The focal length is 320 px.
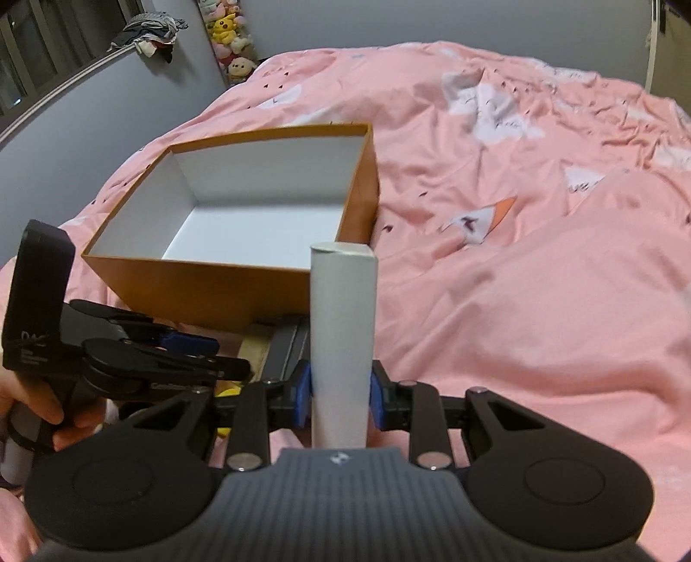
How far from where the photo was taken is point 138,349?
0.581ft

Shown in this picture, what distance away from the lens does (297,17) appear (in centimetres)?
143.6

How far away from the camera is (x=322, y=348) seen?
11.9cm

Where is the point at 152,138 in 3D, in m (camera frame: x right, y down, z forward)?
(-1.020, -0.830, 1.403)

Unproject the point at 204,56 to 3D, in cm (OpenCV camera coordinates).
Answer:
(-87.4, -151.3, 154.1)

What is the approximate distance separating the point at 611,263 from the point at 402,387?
170mm

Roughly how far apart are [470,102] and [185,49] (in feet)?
6.13

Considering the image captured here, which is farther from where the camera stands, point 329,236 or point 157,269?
point 329,236

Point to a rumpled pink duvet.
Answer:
(518, 259)

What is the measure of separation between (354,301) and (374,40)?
6.622ft

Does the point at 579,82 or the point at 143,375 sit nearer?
the point at 143,375

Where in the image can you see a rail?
(71,82)

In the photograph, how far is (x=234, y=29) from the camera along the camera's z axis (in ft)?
4.74

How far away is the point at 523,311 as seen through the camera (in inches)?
6.54

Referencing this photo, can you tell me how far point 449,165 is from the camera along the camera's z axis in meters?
0.39

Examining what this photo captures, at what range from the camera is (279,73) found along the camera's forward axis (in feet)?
2.33

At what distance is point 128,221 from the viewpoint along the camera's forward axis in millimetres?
340

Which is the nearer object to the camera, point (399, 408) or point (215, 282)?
point (399, 408)

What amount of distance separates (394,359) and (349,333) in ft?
0.42

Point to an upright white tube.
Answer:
(343,329)
